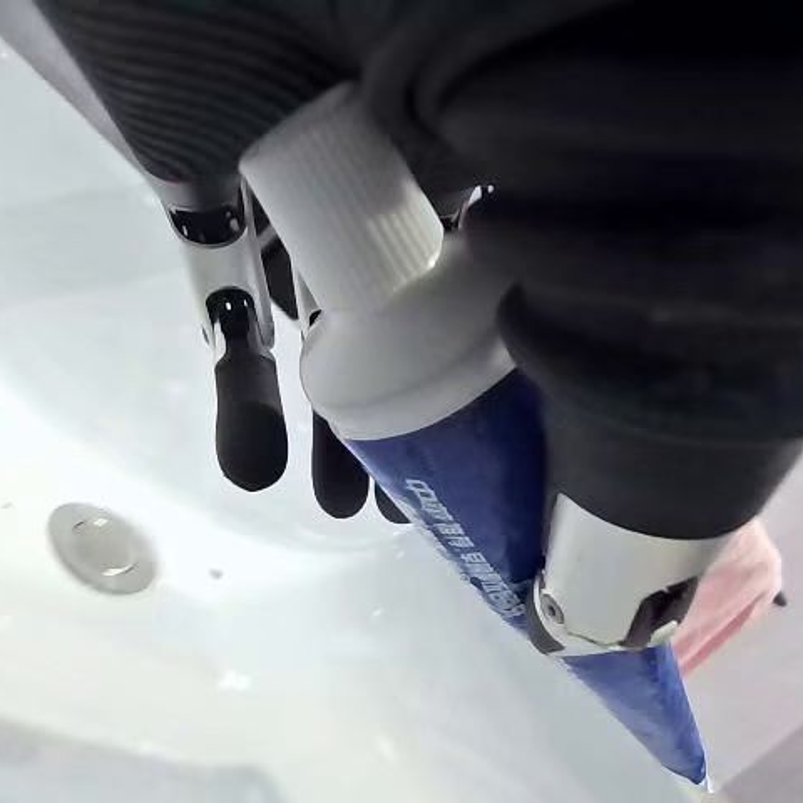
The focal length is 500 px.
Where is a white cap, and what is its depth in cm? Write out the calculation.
Pixel: (355, 221)
Endpoints: (283, 242), (406, 165)
Size in the image = √((406 - 283)² + (242 - 165)²) = 145 px
Actual size ≈ 1.9 cm
Distance from the camera = focal length · actual size / size in the image = 500 · 1.9 / 145 = 6.6 cm
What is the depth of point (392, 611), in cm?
29.9
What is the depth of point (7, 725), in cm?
13.4
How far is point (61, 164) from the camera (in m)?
0.21
